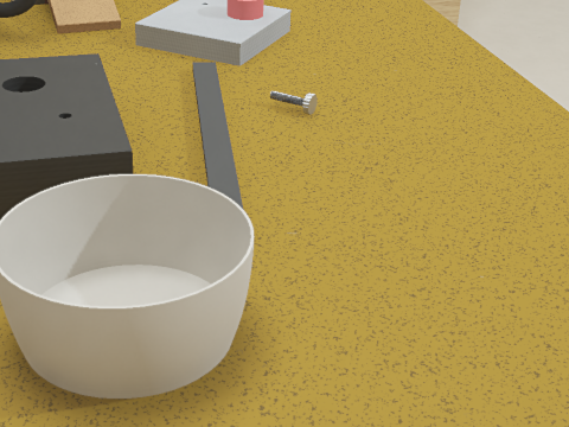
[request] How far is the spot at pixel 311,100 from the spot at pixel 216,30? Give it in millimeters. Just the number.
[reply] 115
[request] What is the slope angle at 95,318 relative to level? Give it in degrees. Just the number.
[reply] 89
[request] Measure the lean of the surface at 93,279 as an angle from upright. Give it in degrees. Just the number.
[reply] 90
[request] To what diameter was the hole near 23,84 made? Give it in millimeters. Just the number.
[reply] 22
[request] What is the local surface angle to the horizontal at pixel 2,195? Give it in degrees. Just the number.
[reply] 90
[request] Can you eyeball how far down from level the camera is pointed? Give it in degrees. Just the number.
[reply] 30
